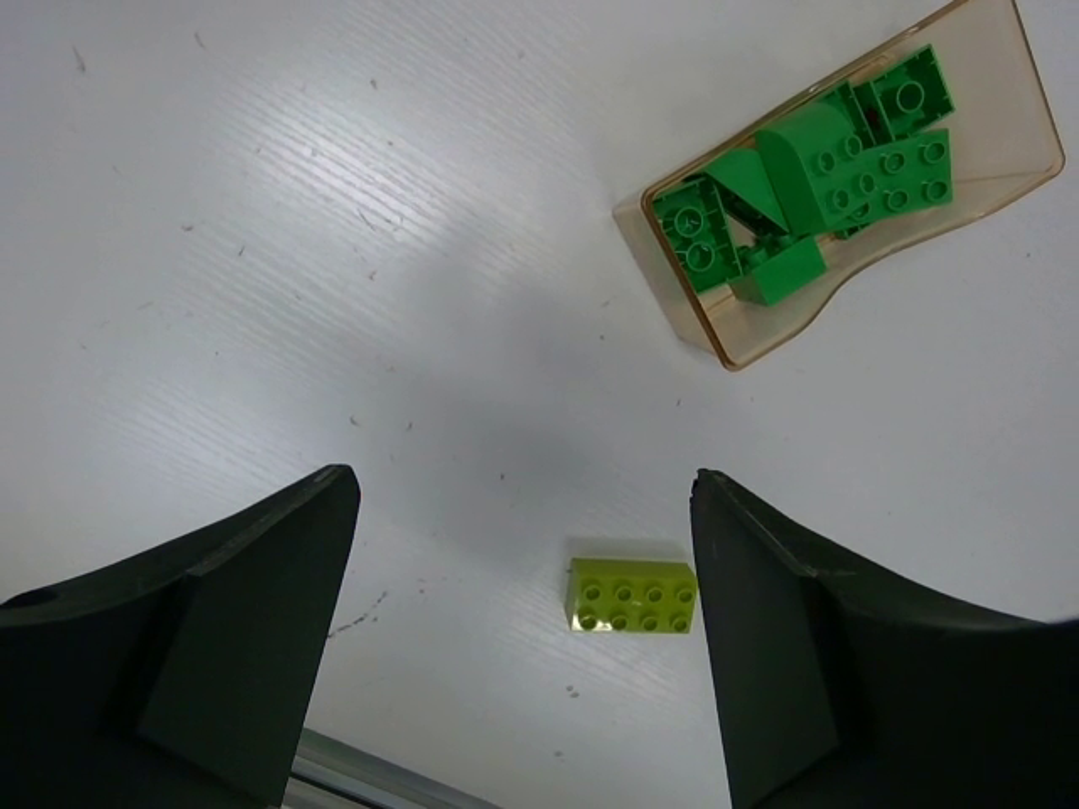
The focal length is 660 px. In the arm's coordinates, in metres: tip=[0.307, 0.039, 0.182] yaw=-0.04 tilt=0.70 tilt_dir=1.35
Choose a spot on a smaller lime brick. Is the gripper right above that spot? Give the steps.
Smaller lime brick: at (616, 594)
Going straight down, the gripper lands at: (474, 377)
Error right in the picture ≈ 0.066 m
Error up in the picture ≈ -0.106 m
Picture right, in the arm's axes = (cos(yaw), sin(yaw)) = (cos(-0.04), sin(-0.04)) = (0.999, -0.040)
Picture up, in the arm's axes = (-sin(yaw), cos(yaw)) = (0.040, 0.999)
Move = error right × picture right + error up × picture up = 0.066 × (0.999, -0.040) + (-0.106) × (0.040, 0.999) = (0.062, -0.109) m
Target = tip + move = (0.307, 0.039) + (0.062, -0.109) = (0.369, -0.070) m
Length of the move = √(0.062² + (-0.109)²) = 0.125 m
Lined up (within 0.02 m)? 0.125 ≥ 0.02, so no
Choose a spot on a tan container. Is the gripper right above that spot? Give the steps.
Tan container: at (1005, 142)
Going straight down, the gripper lands at: (474, 377)
Error right in the picture ≈ 0.241 m
Error up in the picture ≈ 0.108 m
Picture right, in the arm's axes = (cos(yaw), sin(yaw)) = (cos(-0.04), sin(-0.04)) = (0.999, -0.040)
Picture up, in the arm's axes = (-sin(yaw), cos(yaw)) = (0.040, 0.999)
Move = error right × picture right + error up × picture up = 0.241 × (0.999, -0.040) + 0.108 × (0.040, 0.999) = (0.245, 0.098) m
Target = tip + move = (0.307, 0.039) + (0.245, 0.098) = (0.552, 0.137) m
Length of the move = √(0.245² + 0.098²) = 0.264 m
Lined up (within 0.02 m)? 0.264 ≥ 0.02, so no
